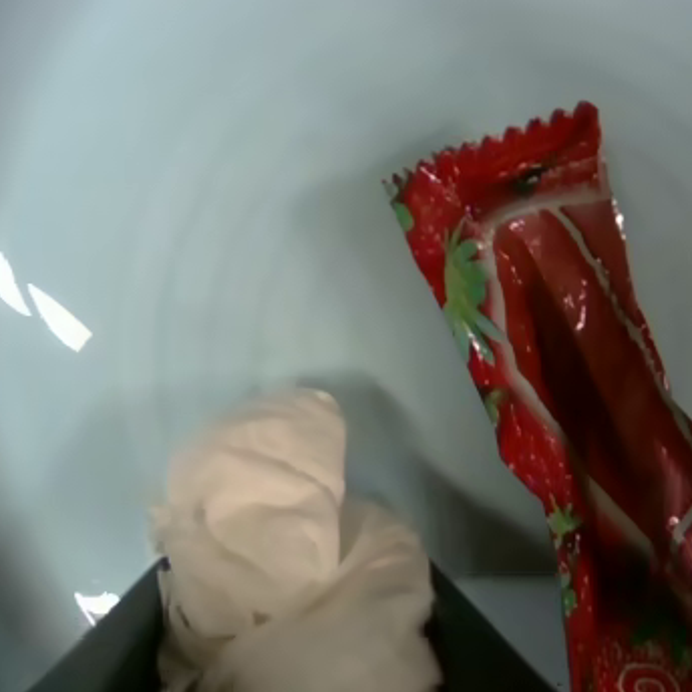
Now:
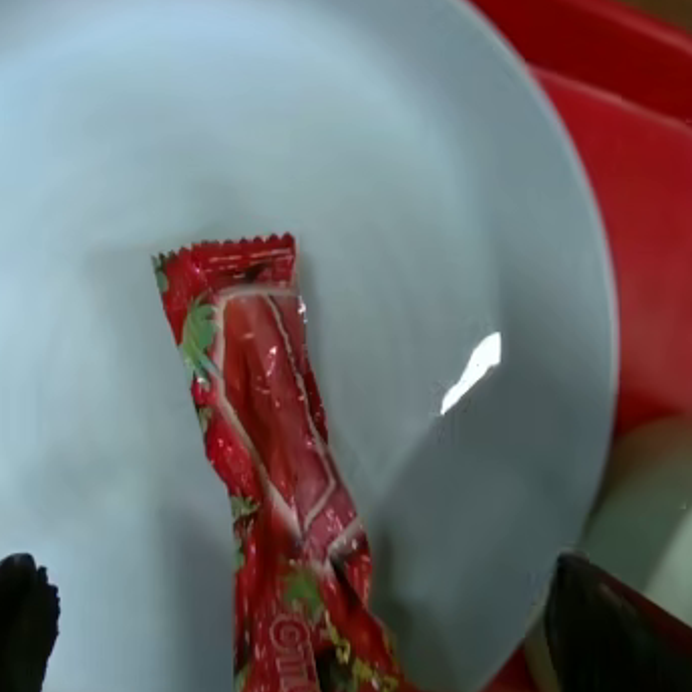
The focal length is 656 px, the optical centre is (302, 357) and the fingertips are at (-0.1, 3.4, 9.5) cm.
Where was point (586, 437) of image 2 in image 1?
out of view
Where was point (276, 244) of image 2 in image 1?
[565, 126]
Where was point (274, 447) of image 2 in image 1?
[597, 432]
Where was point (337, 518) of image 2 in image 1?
out of view
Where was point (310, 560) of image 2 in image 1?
[677, 592]
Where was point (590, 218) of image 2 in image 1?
out of view
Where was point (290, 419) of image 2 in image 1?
[622, 391]
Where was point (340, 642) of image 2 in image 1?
out of view
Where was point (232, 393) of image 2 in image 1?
[525, 362]
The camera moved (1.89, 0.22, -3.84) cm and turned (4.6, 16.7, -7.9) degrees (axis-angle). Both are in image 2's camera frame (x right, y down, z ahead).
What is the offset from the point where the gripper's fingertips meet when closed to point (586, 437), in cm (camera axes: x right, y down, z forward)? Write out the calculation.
Match in image 1: out of view, so can't triangulate
Estimated depth ≈ 16.0 cm
Right of the camera = (x − centre x) × depth ÷ focal length = (586 − 302) × 16.0 ÷ 656 = 6.9 cm
Down from the camera = (y − centre y) × depth ÷ focal length = (437 − 357) × 16.0 ÷ 656 = 2.0 cm
From the fingertips = (right, down, depth) − fingertips = (6.9, 2.0, 16.0) − (-0.1, 3.4, 9.5) = (7.0, -1.4, 6.5) cm
Between the fingers? no
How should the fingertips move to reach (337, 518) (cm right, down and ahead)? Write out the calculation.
Match in image 1: out of view, so can't triangulate
Estimated depth ≈ 13.2 cm
Right of the camera = (x − centre x) × depth ÷ focal length = (337 − 302) × 13.2 ÷ 656 = 0.7 cm
Down from the camera = (y − centre y) × depth ÷ focal length = (518 − 357) × 13.2 ÷ 656 = 3.2 cm
From the fingertips = (right, down, depth) − fingertips = (0.7, 3.2, 13.2) − (-0.1, 3.4, 9.5) = (0.8, -0.2, 3.7) cm
Between the fingers? no
